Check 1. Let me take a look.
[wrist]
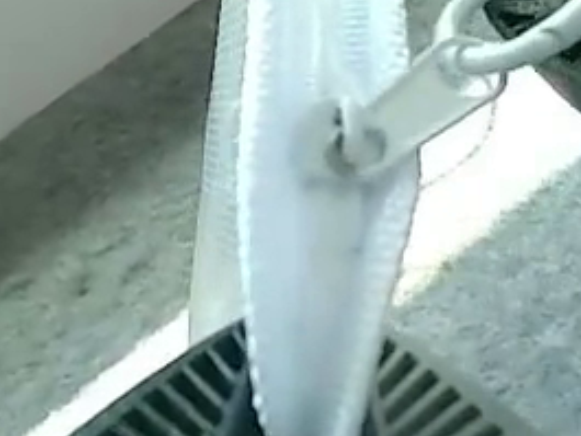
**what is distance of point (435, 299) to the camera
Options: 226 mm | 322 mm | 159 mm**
322 mm

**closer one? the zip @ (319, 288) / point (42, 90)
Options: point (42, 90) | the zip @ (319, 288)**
the zip @ (319, 288)

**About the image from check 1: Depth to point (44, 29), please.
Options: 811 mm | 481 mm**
481 mm

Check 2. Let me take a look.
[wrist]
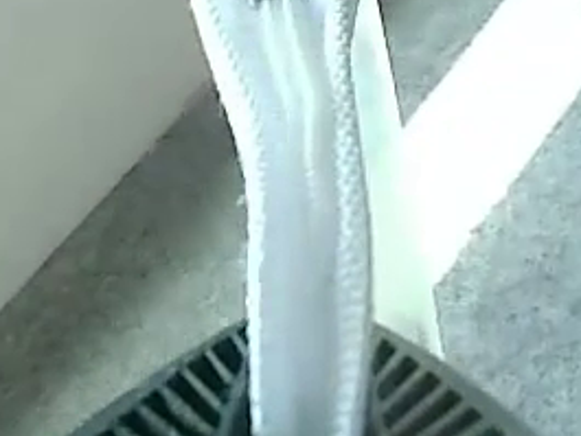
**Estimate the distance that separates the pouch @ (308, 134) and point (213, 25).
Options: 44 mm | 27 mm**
27 mm

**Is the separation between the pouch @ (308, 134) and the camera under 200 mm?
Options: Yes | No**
Yes

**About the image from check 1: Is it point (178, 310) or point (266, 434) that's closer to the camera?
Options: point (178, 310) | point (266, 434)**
point (266, 434)

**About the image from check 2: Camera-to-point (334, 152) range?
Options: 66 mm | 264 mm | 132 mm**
132 mm

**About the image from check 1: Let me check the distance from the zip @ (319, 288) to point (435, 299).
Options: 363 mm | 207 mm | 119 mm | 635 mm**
207 mm

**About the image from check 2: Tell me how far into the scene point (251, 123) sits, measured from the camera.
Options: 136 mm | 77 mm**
136 mm

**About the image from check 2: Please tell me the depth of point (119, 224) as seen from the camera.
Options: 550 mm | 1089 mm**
550 mm

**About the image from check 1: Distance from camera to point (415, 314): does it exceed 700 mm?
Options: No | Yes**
No

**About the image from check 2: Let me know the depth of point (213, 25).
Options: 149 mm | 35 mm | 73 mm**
149 mm

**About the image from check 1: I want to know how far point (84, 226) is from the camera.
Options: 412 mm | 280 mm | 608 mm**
412 mm

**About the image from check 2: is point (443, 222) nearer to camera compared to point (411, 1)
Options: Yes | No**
Yes

